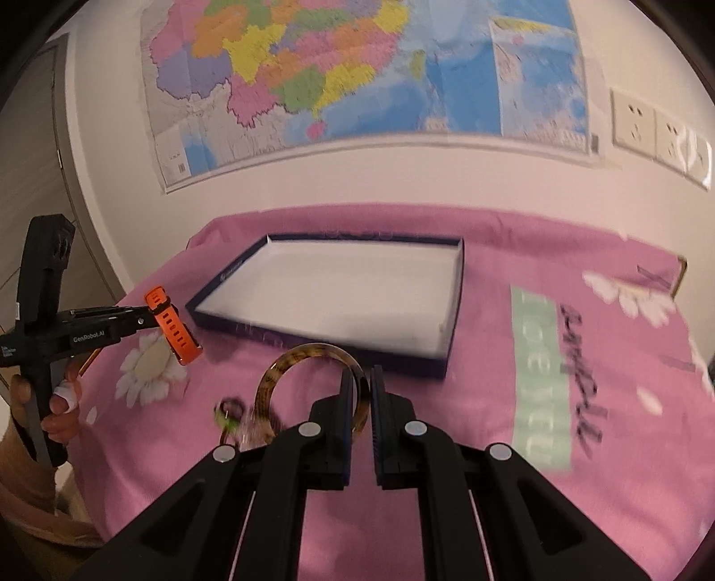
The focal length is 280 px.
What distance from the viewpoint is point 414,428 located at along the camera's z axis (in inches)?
3.06

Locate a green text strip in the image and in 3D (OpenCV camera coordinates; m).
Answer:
[541,389], at (0.142, 0.062, 0.173)

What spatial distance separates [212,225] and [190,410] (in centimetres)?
47.8

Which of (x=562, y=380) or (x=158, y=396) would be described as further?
(x=158, y=396)

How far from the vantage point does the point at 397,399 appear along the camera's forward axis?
9.6 cm

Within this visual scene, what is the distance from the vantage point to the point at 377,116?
323mm

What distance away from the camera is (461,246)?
0.303 metres

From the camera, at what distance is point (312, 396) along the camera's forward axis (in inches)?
8.22

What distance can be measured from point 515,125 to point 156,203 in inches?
35.23

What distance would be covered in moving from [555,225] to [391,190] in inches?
10.16

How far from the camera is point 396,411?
9.0cm

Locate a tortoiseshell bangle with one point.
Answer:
(286, 364)

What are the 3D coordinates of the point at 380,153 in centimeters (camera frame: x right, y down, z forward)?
(3.2, -23.2, 36.2)

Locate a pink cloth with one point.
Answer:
(603, 447)

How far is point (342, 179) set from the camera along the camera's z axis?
41.0 centimetres

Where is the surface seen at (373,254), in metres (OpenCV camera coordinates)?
(0.020, -0.073, 0.355)

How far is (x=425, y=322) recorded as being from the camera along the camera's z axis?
25.4cm

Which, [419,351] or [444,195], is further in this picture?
[444,195]

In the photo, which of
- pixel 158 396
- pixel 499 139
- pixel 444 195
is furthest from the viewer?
pixel 444 195

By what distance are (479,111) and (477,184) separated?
0.362ft
